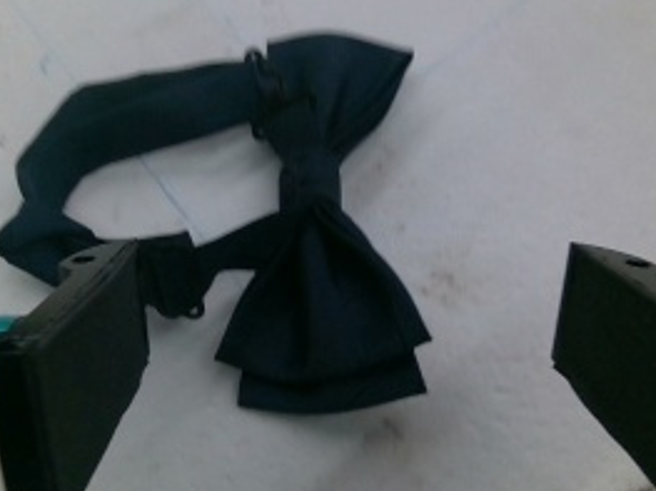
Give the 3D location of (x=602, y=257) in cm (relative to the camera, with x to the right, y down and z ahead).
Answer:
(4.6, 0.2, 9.4)

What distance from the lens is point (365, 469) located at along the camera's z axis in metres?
0.135

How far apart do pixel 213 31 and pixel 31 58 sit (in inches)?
2.66

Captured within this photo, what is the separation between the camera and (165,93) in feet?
0.526

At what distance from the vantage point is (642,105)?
175 mm

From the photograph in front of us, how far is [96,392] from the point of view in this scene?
7.8cm

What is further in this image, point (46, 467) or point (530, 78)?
point (530, 78)

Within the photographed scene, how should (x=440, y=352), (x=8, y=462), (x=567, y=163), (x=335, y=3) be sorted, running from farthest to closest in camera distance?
(x=335, y=3), (x=567, y=163), (x=440, y=352), (x=8, y=462)

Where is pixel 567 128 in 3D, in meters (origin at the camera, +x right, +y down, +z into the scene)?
(0.074, -0.036, 0.172)

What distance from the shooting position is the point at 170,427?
0.140 m

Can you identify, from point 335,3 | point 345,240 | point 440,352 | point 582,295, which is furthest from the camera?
point 335,3

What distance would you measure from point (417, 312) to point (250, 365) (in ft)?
0.151

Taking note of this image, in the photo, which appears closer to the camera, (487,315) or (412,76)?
(487,315)

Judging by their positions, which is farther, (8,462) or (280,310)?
(280,310)

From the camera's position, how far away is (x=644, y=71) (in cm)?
18.0

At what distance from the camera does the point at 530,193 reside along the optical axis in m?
0.164

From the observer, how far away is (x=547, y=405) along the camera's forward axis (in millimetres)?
140

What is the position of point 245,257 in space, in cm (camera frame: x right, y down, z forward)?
(-2.2, 0.3, 14.6)

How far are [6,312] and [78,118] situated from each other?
0.062 metres

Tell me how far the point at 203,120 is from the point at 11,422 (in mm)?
118

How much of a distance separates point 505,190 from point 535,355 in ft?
0.161

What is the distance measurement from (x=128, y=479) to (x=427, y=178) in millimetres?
118

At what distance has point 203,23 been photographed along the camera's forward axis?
0.194 metres
